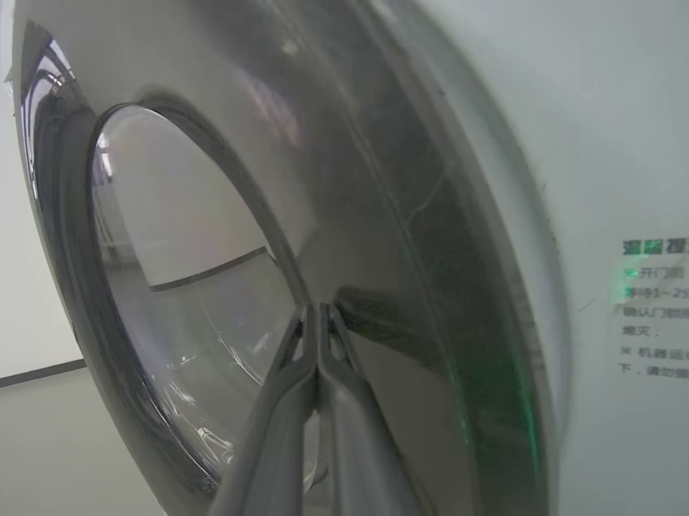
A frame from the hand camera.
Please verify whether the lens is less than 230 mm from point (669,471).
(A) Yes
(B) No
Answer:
A
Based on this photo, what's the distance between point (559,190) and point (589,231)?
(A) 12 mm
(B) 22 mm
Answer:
A
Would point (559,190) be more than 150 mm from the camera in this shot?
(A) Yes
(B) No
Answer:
B
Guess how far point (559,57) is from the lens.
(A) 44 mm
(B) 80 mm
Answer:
B
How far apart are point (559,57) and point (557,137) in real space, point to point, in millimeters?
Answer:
17 mm
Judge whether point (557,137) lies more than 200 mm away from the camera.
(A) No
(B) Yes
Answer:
A
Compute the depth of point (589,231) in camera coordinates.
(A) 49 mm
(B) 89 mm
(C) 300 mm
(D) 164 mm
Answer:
B
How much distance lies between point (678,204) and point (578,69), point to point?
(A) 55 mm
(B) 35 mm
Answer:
B
